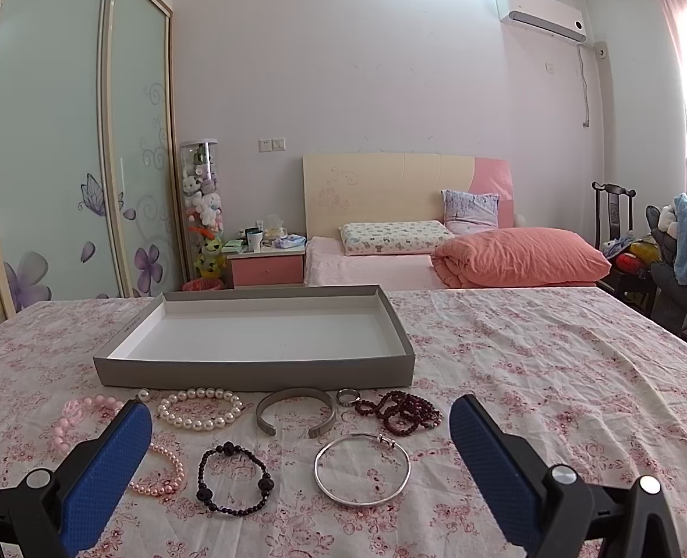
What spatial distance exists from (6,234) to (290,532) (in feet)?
4.016

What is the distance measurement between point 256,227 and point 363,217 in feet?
2.397

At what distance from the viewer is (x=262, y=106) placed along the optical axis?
217.7 centimetres

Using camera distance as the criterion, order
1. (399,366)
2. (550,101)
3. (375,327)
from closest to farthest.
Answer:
(399,366)
(375,327)
(550,101)

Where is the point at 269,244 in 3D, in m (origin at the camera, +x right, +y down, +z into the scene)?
(-0.458, -0.216, 2.198)

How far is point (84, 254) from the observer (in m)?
1.230

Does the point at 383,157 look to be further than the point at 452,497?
Yes

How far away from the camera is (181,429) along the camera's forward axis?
263 millimetres

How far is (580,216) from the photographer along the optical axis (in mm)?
2587

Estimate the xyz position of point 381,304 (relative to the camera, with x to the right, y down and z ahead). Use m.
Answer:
(0.052, 0.034, 0.494)

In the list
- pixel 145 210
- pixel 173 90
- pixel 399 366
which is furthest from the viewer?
pixel 173 90

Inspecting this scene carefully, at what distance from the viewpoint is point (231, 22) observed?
6.458 feet

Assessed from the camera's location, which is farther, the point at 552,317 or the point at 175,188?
the point at 175,188

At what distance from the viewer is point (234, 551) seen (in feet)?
0.519

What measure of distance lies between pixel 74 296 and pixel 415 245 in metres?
1.706

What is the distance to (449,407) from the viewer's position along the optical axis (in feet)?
0.983

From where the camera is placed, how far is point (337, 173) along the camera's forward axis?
90.02 inches

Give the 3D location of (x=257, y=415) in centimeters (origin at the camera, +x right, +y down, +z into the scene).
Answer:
(-7.0, 11.3, 27.8)

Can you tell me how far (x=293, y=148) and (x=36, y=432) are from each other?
2300mm

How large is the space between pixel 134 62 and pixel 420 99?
6.058ft

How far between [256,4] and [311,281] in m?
2.032

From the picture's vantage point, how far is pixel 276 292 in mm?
510

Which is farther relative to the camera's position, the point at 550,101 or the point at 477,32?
the point at 550,101
